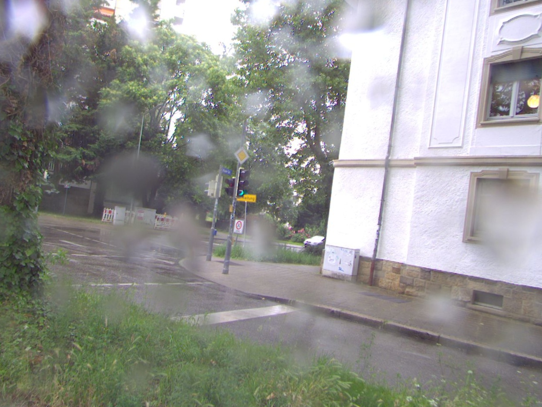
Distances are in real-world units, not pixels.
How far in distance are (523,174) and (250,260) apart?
995cm

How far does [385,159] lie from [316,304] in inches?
252

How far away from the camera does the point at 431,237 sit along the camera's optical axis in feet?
41.2

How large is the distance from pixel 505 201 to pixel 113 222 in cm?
2642

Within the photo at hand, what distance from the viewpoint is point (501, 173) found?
37.9 feet

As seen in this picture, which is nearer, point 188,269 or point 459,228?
point 459,228

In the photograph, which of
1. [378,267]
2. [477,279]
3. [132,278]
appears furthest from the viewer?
[378,267]

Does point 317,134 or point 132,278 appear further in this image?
point 317,134

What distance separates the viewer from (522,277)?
36.1 ft

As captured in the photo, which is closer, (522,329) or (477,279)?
(522,329)

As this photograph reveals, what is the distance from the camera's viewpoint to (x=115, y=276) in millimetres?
9257

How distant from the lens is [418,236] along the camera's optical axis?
1279 centimetres

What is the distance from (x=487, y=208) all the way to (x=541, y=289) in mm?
2453

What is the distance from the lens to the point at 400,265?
523 inches

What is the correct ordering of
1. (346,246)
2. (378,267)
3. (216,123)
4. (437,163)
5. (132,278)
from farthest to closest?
(216,123)
(346,246)
(378,267)
(437,163)
(132,278)

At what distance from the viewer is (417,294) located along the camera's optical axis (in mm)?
12512

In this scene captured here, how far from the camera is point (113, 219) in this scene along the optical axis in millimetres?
31110

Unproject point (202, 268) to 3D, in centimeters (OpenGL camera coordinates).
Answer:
(-226, -204, -1378)

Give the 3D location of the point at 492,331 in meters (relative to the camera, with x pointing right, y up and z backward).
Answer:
(4.41, -2.48, -8.96)

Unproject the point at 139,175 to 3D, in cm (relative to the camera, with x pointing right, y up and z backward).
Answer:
(-1133, 232, -3610)

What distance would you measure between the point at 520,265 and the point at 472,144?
3219 millimetres

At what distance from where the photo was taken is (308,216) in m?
67.7

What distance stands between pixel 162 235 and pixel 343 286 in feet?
77.1
